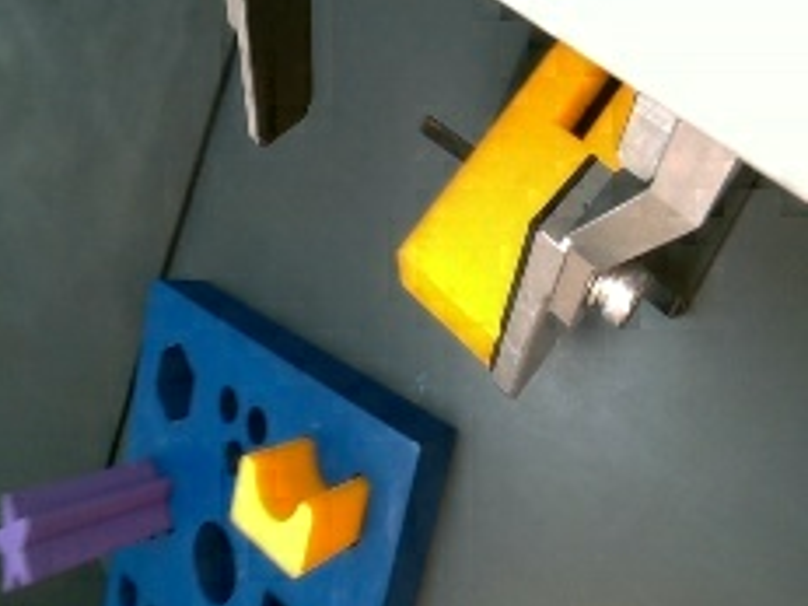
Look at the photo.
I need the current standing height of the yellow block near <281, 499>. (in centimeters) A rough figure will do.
10 centimetres.
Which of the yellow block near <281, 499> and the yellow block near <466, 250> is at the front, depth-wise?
The yellow block near <466, 250>.
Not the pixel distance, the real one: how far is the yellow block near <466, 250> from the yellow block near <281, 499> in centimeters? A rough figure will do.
14 centimetres.
